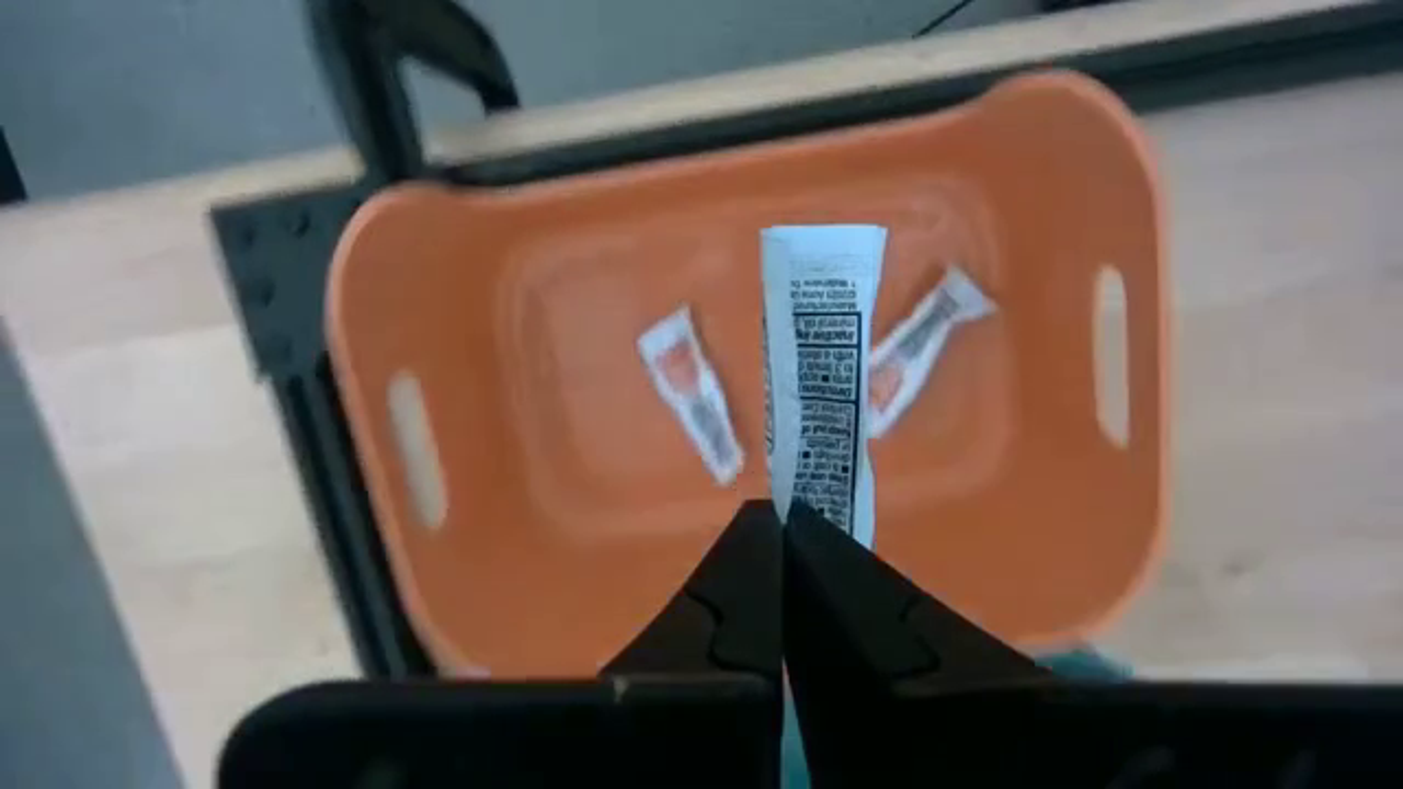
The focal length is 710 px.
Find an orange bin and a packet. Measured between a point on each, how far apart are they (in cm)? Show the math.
Orange bin: at (505, 286), depth: about 24.5 cm
Packet: at (680, 369), depth: about 24.9 cm
Difference in the image plane: about 6.7 cm
Depth difference = 24.9 - 24.5 = 0.4 cm
Total distance = sqrt(difference in the image plane^2 + depth difference^2) = sqrt(6.7^2 + 0.4^2) = 6.7 cm
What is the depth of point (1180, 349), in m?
0.24
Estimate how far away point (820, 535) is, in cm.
9.1
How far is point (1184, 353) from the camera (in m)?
0.24
